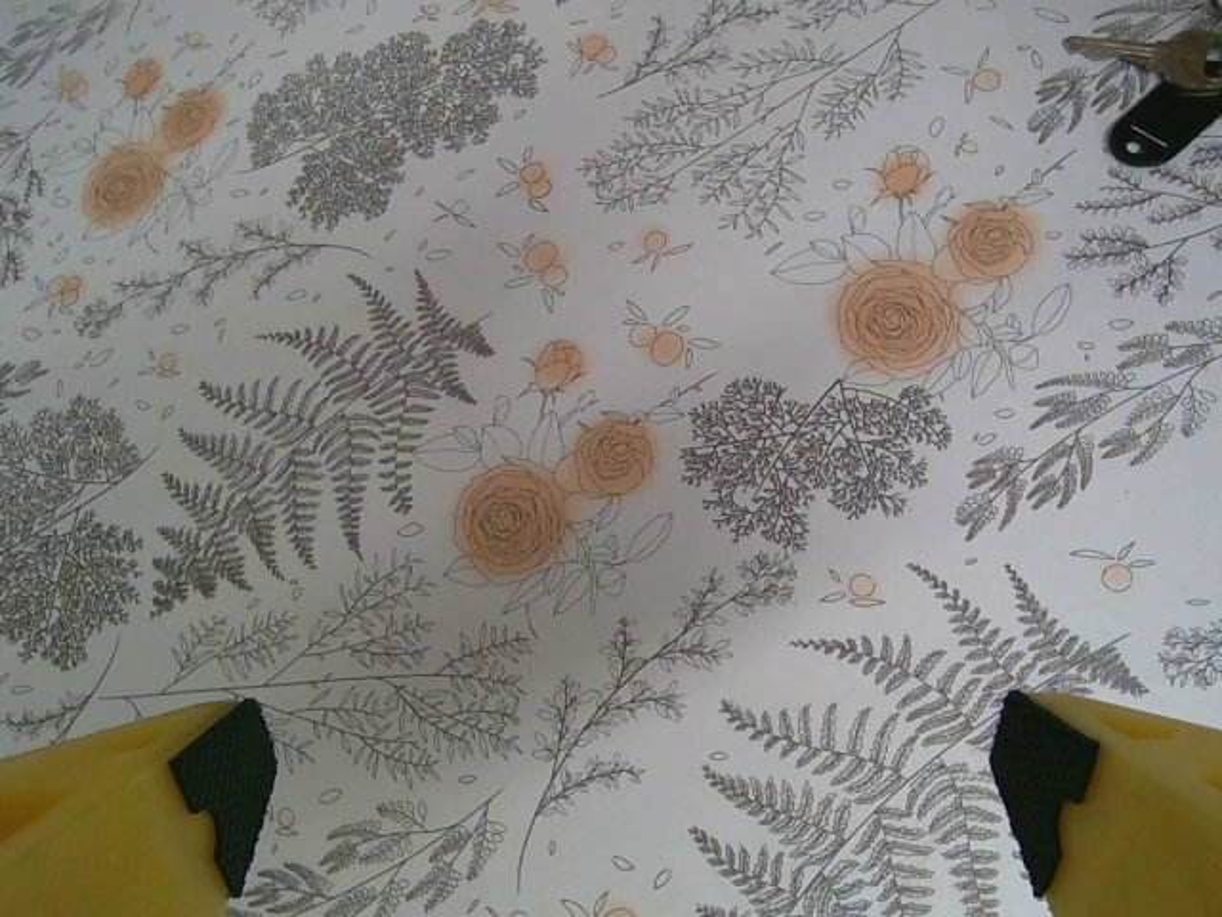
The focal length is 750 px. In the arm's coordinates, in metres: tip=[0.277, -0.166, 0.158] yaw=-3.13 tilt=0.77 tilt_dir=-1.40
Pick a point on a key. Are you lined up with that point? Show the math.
Key: pixel (1177, 58)
Spot straight below the gripper: (703, 706)
Offset right in the image ≈ 0.173 m
Offset up in the image ≈ 0.211 m
Image right, in the arm's axes = (cos(yaw), sin(yaw)) = (cos(-3.13), sin(-3.13)) = (-1.000, -0.012)
Image up, in the arm's axes = (-sin(yaw), cos(yaw)) = (0.012, -1.000)
Move = offset right × image right + offset up × image up = 0.173 × (-1.000, -0.012) + 0.211 × (0.012, -1.000) = (-0.170, -0.213) m
Target = tip + move = (0.277, -0.166) + (-0.170, -0.213) = (0.107, -0.379) m
Distance to move = √((-0.170)² + (-0.213)²) = 0.273 m
Lined up (within 0.02 m)? 0.273 ≥ 0.02, so no
